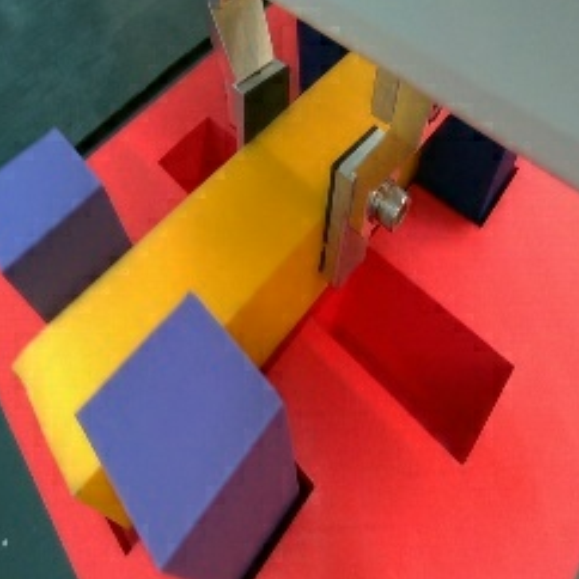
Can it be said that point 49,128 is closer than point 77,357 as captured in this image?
No

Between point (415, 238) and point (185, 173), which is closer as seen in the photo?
point (415, 238)

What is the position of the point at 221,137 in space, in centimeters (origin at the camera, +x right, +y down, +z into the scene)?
(-3.6, -6.0, 19.7)

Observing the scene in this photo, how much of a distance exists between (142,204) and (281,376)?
0.094 metres

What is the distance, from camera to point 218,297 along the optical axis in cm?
10.6

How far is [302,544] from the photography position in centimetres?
10.8

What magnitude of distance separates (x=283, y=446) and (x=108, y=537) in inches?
2.70

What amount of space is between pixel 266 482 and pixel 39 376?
0.063 m

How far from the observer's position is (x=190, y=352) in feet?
0.255

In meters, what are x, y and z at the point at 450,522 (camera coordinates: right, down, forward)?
(0.047, 0.051, 0.109)

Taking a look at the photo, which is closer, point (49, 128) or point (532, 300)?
point (532, 300)

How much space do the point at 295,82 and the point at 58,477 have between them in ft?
0.575

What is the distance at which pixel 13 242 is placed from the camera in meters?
0.093

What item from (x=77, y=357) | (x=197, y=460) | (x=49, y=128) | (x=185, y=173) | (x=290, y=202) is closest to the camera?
(x=197, y=460)

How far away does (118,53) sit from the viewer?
0.284 m

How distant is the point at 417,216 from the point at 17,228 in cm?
14.0

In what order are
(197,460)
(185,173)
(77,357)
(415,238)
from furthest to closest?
(185,173) > (415,238) > (77,357) > (197,460)

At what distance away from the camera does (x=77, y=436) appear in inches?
3.47

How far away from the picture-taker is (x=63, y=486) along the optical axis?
120mm

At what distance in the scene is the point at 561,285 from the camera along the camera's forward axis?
13.9 cm

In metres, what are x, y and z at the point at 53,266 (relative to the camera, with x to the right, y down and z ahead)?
(-0.065, -0.005, 0.100)

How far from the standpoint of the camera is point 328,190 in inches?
4.83

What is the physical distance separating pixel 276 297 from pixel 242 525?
0.051 m
